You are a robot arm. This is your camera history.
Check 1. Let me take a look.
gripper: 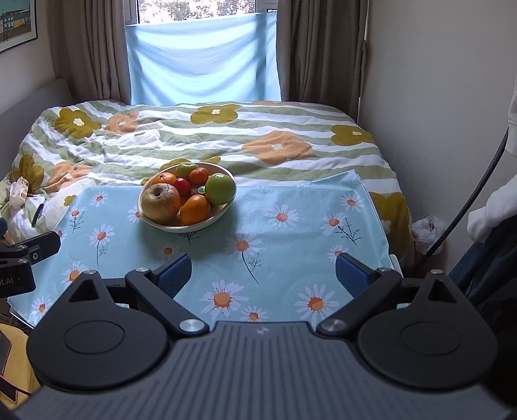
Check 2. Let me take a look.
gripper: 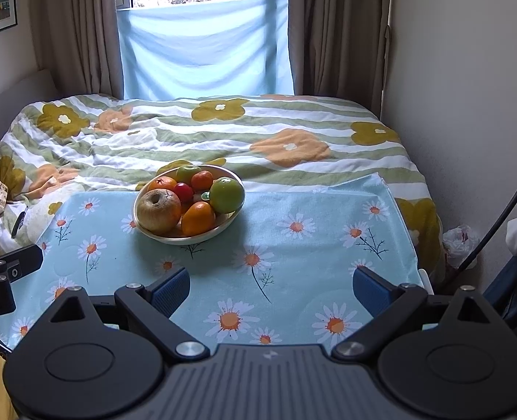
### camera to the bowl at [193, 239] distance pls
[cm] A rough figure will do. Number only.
39

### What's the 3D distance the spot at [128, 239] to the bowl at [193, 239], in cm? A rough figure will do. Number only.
14

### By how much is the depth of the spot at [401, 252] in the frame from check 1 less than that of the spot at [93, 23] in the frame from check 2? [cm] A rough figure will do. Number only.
44

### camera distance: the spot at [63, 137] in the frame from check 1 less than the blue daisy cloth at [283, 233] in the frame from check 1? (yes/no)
No

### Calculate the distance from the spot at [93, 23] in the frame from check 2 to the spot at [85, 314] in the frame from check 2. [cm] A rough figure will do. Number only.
184

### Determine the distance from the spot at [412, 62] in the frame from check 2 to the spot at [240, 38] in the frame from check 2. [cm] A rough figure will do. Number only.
100

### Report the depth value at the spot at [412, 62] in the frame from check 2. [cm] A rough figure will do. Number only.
99

